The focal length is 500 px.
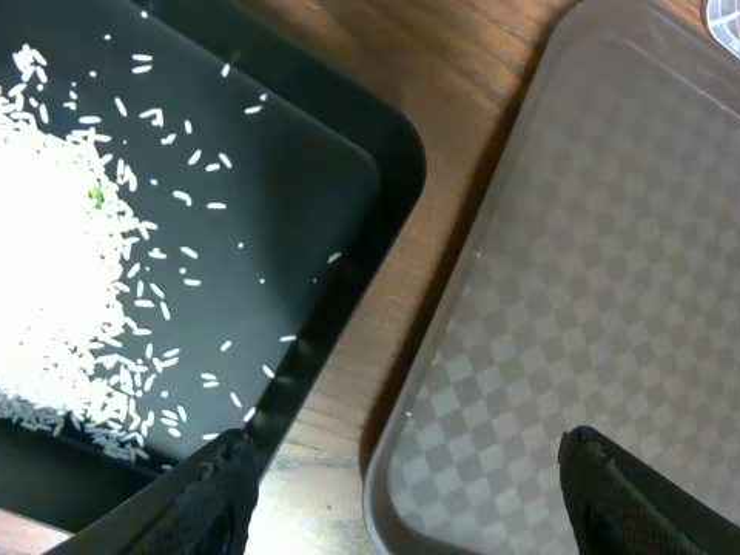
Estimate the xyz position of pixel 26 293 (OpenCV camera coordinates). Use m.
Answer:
(-0.134, 0.006, 0.204)

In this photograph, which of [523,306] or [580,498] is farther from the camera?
[523,306]

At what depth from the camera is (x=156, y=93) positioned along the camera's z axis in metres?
0.210

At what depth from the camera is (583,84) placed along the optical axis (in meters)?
0.247

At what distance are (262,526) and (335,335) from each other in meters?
0.104

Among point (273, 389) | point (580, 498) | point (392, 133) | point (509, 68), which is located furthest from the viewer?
point (509, 68)

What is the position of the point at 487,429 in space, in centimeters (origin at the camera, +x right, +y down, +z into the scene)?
(5.9, 7.6, 24.6)

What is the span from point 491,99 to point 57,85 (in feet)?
0.607

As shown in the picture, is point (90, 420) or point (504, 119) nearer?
point (90, 420)

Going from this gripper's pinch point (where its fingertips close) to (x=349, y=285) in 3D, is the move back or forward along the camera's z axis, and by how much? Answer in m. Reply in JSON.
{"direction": "forward", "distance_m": 0.115}

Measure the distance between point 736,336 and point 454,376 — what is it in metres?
0.174

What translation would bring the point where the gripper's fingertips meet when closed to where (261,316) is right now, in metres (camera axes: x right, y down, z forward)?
(-0.053, -0.017, 0.127)

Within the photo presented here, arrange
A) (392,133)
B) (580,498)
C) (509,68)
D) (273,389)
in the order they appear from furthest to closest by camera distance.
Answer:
(509,68) → (273,389) → (392,133) → (580,498)

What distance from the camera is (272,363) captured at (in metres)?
0.224

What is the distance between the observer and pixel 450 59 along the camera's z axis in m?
0.236

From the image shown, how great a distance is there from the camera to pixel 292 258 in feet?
0.733

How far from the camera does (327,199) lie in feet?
0.739

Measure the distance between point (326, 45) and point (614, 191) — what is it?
6.34 inches

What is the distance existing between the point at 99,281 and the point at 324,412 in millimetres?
110

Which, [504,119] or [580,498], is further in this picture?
[504,119]

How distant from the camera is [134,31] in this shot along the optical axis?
20.7 cm

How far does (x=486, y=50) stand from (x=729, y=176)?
0.158m

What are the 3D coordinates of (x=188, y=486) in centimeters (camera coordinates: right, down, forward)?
(-2.5, 2.9, 7.1)

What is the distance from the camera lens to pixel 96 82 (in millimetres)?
205

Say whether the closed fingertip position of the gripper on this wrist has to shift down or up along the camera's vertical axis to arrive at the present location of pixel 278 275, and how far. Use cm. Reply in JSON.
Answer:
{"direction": "up", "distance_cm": 3.5}

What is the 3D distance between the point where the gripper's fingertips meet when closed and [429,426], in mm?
152

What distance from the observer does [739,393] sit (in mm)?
275
